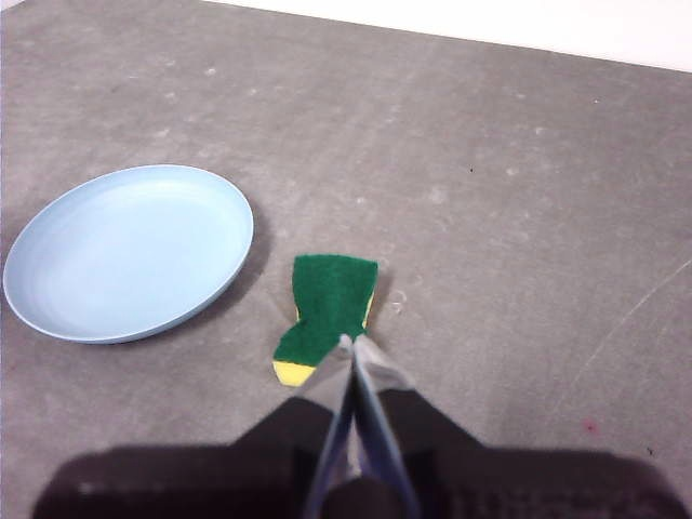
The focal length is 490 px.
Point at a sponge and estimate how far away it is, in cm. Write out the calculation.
Position in the image: (332, 283)
Opposite edges: (298, 316), (364, 330)
Apparent span = sqrt((364 - 298)**2 + (330 - 316)**2) = 67 px
Real span ~ 5.0 cm
Distance from the camera = focal length * real span / apparent span = 490 * 5.0 / 67 = 36.6 cm
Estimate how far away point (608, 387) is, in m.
0.341
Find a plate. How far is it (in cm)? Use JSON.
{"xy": [137, 248], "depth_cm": 42.9}
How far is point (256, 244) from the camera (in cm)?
43.8
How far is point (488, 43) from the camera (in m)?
0.684
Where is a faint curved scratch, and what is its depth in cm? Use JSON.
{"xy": [668, 278], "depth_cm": 40.2}
